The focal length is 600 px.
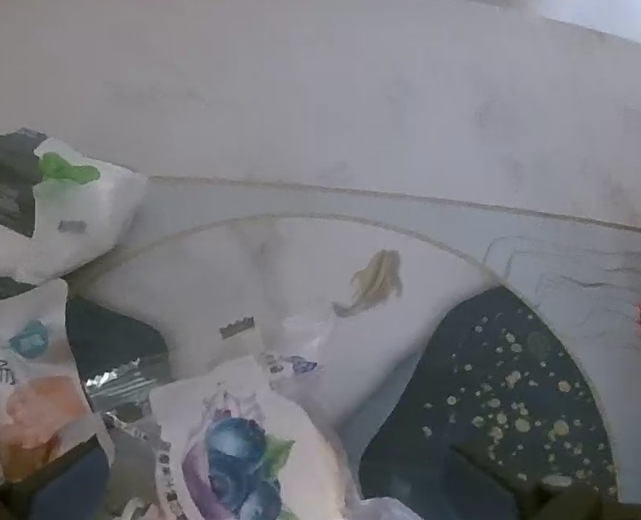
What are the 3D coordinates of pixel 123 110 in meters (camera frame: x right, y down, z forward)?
(-0.121, -0.095, 0.348)

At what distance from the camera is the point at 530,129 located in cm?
35.6

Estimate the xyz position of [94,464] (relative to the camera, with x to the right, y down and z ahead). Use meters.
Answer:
(-0.048, 0.043, 0.114)

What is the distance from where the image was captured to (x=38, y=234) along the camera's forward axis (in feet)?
0.763

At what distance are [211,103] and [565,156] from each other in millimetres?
219

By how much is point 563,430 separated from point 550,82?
0.286 metres

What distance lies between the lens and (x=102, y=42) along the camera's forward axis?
417 mm

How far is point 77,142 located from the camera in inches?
12.80

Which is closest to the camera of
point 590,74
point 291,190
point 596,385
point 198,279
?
point 596,385

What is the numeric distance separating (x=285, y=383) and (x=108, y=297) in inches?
4.54

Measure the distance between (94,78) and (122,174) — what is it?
0.529 feet

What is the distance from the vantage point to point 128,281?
254mm

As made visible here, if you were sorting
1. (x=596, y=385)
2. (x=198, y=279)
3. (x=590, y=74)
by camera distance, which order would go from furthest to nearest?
(x=590, y=74) → (x=198, y=279) → (x=596, y=385)

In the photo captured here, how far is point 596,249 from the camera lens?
0.935 ft

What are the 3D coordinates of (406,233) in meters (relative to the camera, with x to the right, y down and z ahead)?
(0.041, -0.013, 0.283)

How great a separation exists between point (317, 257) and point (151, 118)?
150mm

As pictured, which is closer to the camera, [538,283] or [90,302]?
[90,302]

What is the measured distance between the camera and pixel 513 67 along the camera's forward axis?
0.414 meters

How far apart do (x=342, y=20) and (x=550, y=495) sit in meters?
0.425

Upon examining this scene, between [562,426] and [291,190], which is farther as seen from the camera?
[291,190]

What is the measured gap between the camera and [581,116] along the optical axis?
375 millimetres

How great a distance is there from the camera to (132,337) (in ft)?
0.764

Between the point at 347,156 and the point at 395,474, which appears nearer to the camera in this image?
the point at 395,474
